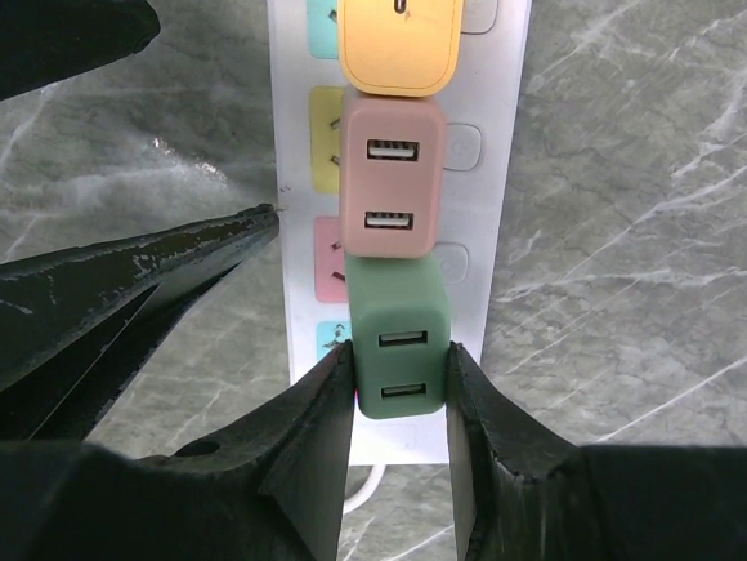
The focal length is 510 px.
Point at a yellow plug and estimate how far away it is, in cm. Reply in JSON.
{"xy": [398, 30], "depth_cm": 11.2}
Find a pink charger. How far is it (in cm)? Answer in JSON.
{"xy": [392, 137], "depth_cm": 12.1}
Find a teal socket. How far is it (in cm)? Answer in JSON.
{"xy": [401, 314], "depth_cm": 12.7}
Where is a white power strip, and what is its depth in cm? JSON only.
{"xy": [478, 101], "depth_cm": 16.1}
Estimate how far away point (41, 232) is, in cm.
19.8
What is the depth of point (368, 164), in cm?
12.3
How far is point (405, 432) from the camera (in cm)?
22.1
